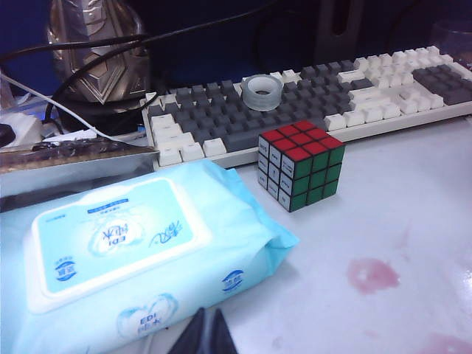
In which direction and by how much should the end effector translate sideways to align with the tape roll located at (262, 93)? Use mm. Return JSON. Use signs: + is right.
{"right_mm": 30}
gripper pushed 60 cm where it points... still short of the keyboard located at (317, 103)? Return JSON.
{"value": false}
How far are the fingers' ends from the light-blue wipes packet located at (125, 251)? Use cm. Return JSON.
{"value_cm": 12.8}
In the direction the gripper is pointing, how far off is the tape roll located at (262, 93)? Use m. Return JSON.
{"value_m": 0.346}
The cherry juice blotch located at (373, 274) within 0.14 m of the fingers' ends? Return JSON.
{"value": false}
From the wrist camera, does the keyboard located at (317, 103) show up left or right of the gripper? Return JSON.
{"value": "right"}
